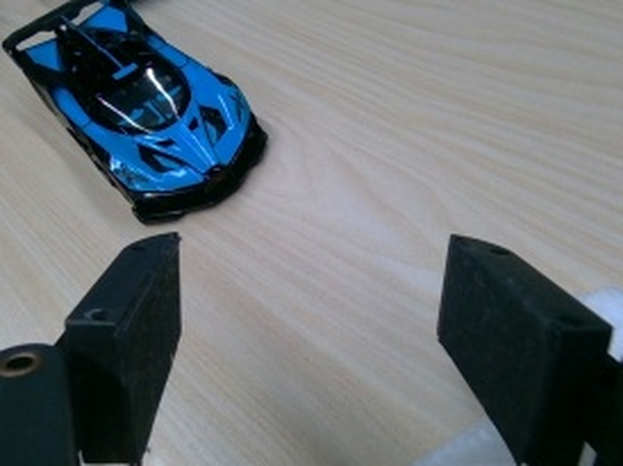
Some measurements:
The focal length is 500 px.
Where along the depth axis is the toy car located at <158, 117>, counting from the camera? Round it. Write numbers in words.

Eight inches

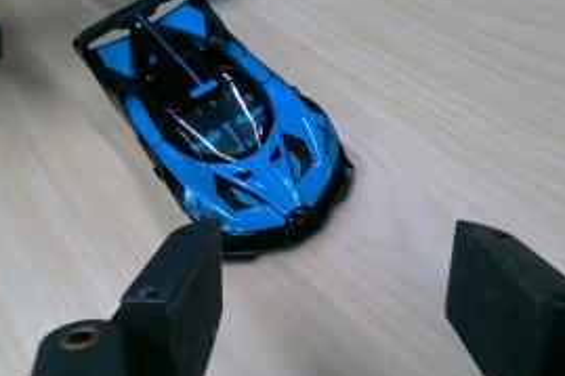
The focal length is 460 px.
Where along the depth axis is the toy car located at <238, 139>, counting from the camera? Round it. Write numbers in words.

Seven inches

